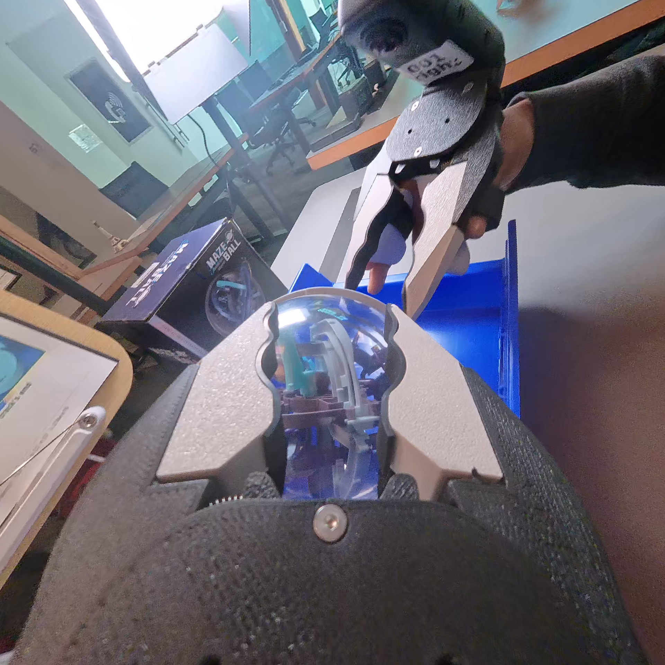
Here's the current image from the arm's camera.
The estimated depth of the box at pixel (187, 287) from the camera is 332 mm.
Along the camera's viewing axis, the shiny metal screw at pixel (330, 522) is 52 mm out.
The scene depth at the spot at (291, 544) is 47 mm.
Going straight from the spot at (307, 364) to the box at pixel (187, 287) covers 252 mm.
The spot at (386, 149) is at a depth of 215 mm.
Of the spot at (27, 114) and the spot at (604, 2), the more distant from the viewpoint is the spot at (27, 114).
Along the camera's viewing axis, the spot at (629, 635) is 41 mm out.
